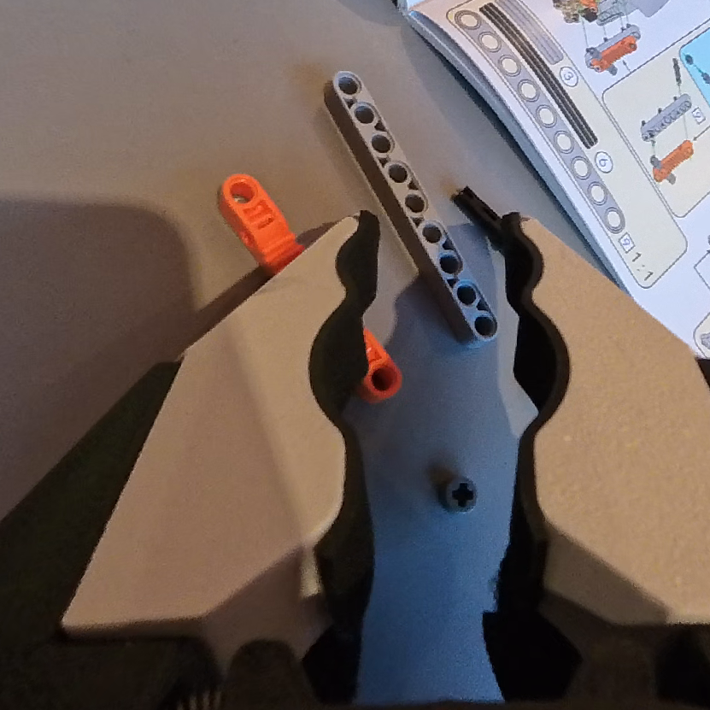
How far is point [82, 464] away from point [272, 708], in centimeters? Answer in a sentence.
The real-world distance between point [82, 464] and point [272, 708] is approximately 4.0 centimeters.
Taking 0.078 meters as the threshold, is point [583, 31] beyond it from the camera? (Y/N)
Y.
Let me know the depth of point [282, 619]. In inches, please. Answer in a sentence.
The z-distance from the camera to point [282, 619] is 2.9 inches.
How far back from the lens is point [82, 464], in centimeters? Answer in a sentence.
The camera is separated from point [82, 464] by 8.6 centimeters.
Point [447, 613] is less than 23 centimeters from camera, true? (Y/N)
Y.
